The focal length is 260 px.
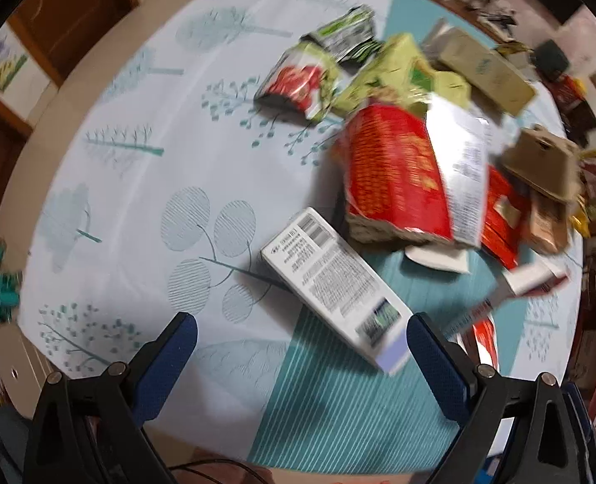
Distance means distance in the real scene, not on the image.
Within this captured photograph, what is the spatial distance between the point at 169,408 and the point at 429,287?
18.6 centimetres

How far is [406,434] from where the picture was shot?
0.13m

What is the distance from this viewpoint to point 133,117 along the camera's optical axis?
0.15 metres

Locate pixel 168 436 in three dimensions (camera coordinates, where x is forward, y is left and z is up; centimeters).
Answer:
(11.4, 8.3, -12.4)

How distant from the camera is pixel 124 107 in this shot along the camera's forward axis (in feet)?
0.50

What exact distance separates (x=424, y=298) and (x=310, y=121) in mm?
144

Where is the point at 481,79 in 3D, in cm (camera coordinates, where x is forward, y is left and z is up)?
(20.4, -22.0, 19.6)

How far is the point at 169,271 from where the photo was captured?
0.446 ft

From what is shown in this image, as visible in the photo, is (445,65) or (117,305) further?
(445,65)

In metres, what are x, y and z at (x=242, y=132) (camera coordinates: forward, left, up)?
(0.160, 0.037, 0.073)

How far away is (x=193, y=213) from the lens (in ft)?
0.47

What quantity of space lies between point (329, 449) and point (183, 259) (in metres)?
0.15

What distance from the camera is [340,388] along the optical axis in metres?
0.14

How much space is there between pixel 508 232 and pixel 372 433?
0.20 meters

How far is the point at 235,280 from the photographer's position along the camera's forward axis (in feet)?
0.46

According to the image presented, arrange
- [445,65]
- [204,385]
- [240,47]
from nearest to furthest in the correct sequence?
[204,385]
[240,47]
[445,65]

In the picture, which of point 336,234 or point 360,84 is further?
point 360,84

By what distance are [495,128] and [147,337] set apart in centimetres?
37.2

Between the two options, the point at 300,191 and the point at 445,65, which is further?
the point at 445,65

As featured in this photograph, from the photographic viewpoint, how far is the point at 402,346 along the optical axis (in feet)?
0.43

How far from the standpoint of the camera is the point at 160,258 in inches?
5.38

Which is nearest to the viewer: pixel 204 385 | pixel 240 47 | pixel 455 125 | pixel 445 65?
pixel 204 385

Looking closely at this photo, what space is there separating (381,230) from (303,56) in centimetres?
15.6
